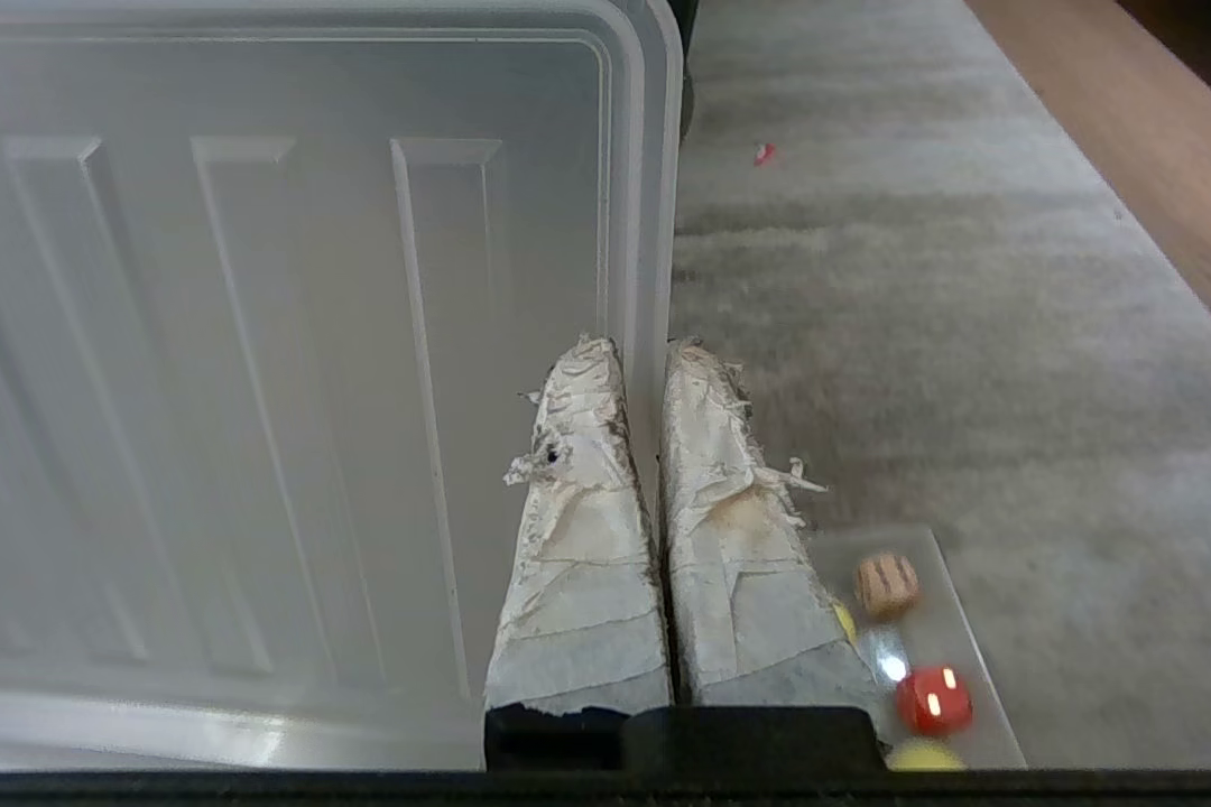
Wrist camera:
the beige die at [886, 584] breadth (meters):
0.06
the red die at [933, 701] distance from viewpoint (meters):
0.63
est. distance the beige die at [886, 584] to the red die at [933, 701] (meters):
0.11
distance from camera to the beige die at [886, 584] (meters):
0.69
